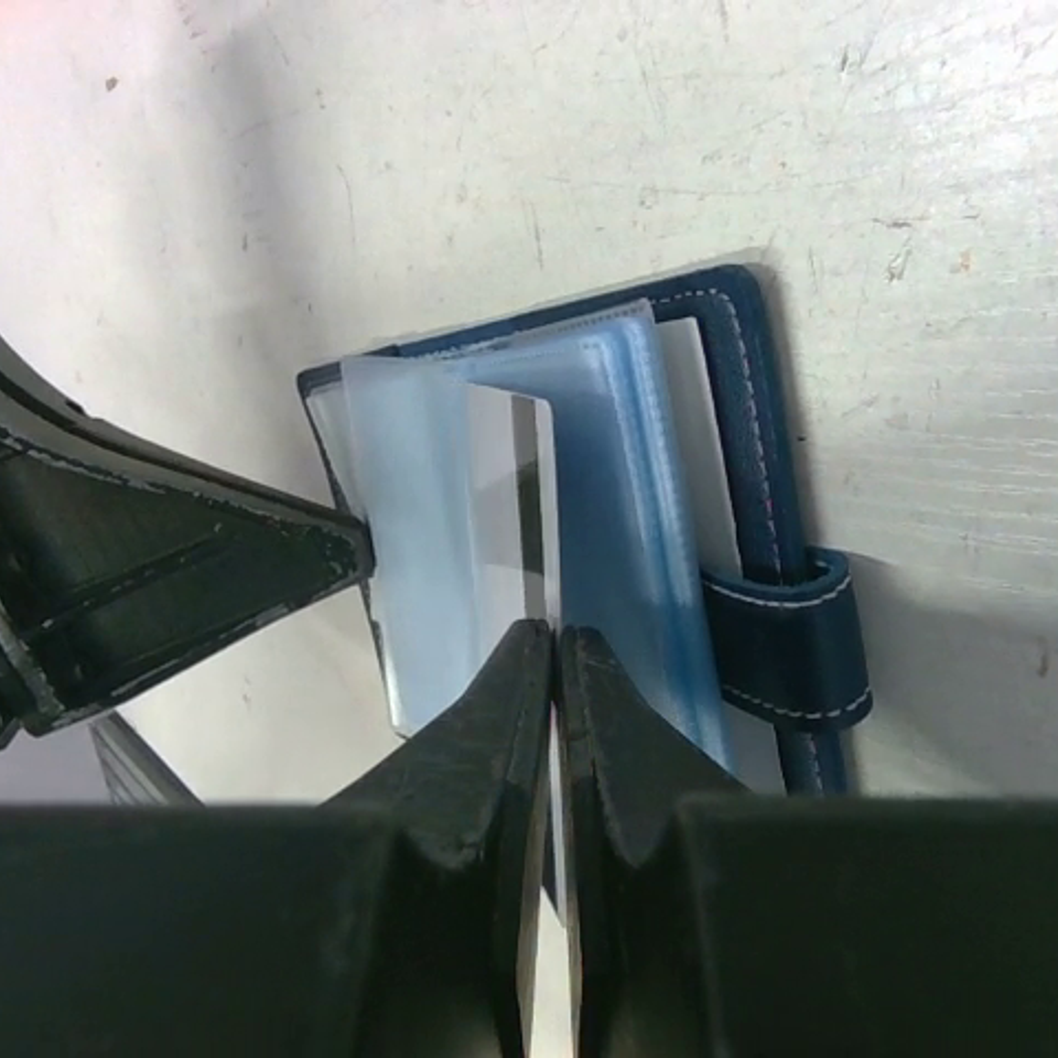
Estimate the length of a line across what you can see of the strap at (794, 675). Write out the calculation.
Physical size ≈ 2.2 cm
Endpoints: (777, 587), (805, 730)
Apparent size = √((805 − 777)² + (730 − 587)²) = 146 px
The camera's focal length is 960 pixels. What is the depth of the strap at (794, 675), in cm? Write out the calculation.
Distance from the camera = focal length × physical size / apparent size = 960 × 2.2 / 146 = 14.5 cm
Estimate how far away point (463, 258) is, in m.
0.19
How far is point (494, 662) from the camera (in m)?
0.12
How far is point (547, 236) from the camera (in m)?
0.17
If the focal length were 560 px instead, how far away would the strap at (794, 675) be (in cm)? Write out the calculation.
Distance from the camera = focal length × physical size / apparent size = 560 × 2.2 / 146 = 8.4 cm
